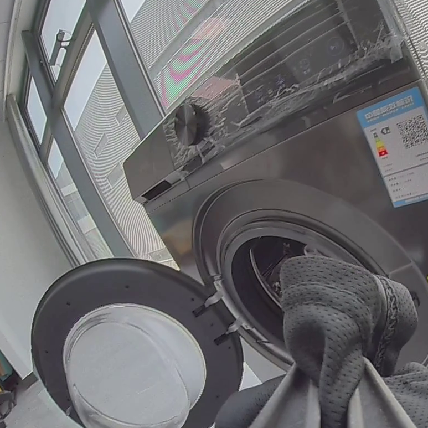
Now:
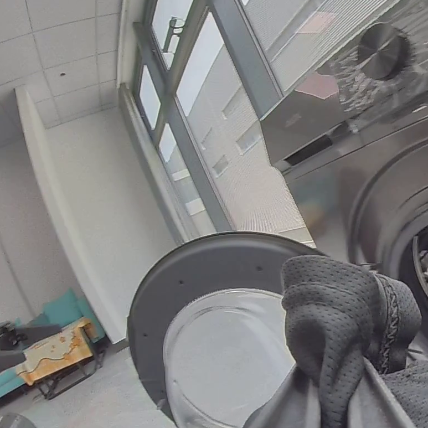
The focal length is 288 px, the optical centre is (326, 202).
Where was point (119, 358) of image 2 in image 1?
[31, 393]
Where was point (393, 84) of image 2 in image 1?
[199, 148]
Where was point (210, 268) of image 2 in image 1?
[89, 289]
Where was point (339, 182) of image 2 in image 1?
[181, 214]
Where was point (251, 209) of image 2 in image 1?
[142, 224]
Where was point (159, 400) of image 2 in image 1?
[67, 407]
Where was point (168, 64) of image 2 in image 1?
[55, 77]
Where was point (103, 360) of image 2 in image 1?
[16, 397]
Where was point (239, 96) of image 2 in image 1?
[123, 112]
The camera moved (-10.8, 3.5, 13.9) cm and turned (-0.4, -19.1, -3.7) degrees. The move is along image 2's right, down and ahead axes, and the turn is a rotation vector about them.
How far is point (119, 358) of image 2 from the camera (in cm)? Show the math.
Match in image 1: (31, 393)
Lens distortion: too large to triangulate
Depth by eye ~ 214.4 cm
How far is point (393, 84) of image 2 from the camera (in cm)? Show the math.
Match in image 1: (199, 148)
Lens distortion: too large to triangulate
Depth by eye ~ 28.2 cm
